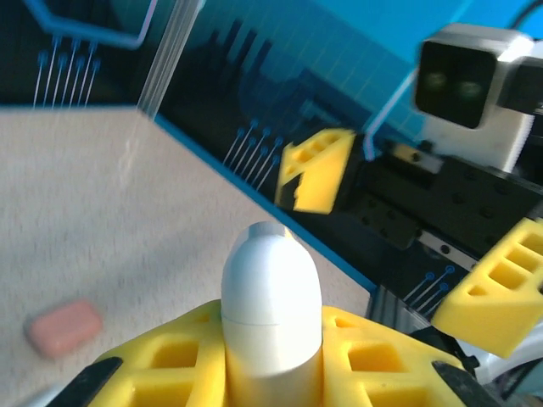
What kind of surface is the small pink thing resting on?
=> A light beige-grey tabletop
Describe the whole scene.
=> Yellow gripper fingers hold a smooth white object with a rounded top above a light-coloured surface, where a small pink object lies. Another robot gripper with yellow fingers and a camera-like device is at the right. The background is dark and blue with circuit-like line patterns.
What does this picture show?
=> A robot gripper with yellow fingers holds a rounded white object over a pale surface, with a second yellow-fingered gripper nearby.
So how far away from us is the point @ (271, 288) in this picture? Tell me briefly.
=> 6.2 cm or so.
